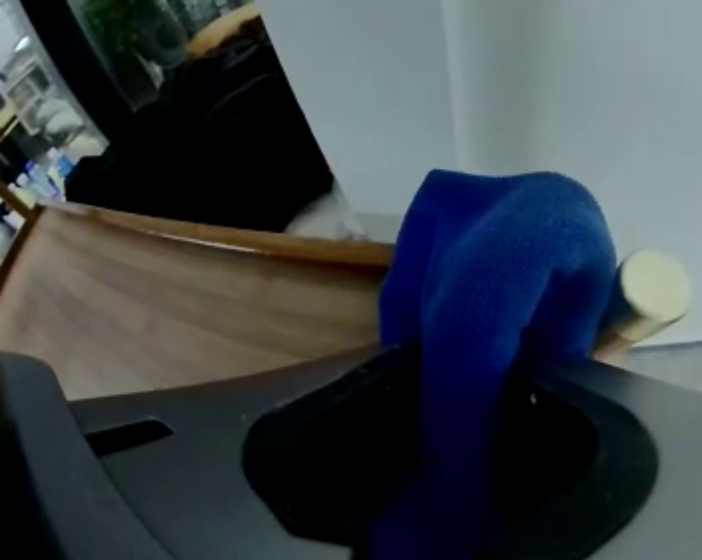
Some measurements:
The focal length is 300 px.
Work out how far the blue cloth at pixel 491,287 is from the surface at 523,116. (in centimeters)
12.6 cm
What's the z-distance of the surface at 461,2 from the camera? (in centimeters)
9.1 cm
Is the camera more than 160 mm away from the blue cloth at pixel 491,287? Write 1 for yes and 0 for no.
0
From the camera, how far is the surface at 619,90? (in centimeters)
9.7 cm
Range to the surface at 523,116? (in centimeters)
13.5 cm
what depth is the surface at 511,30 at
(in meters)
0.095 m
